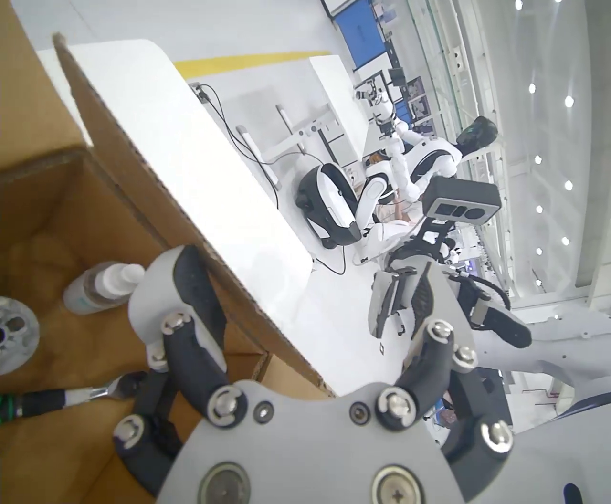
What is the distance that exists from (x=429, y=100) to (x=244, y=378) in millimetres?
7196

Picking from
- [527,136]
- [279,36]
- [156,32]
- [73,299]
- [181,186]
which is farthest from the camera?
[527,136]

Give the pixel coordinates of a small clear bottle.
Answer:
[100, 288]

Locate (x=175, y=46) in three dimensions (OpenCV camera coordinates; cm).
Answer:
(-82.6, -124.3, 128.9)

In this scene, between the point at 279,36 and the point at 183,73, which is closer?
the point at 183,73

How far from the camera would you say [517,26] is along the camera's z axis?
13.581 ft

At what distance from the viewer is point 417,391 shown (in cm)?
6.2

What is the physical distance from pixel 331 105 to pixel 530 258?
761.7 centimetres

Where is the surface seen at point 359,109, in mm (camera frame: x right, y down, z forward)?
(360, -1093, 1719)

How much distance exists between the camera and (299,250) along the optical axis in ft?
2.056

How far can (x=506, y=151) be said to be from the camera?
5702mm

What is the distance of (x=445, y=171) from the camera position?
145.0 cm

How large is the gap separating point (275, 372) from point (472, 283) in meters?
0.215

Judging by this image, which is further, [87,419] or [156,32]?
[156,32]

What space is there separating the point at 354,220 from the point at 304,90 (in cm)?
187.3

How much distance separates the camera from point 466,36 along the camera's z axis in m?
4.566

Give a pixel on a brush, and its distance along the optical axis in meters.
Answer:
(71, 395), 0.195 meters

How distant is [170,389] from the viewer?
0.076 meters

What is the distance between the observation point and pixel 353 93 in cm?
169.6
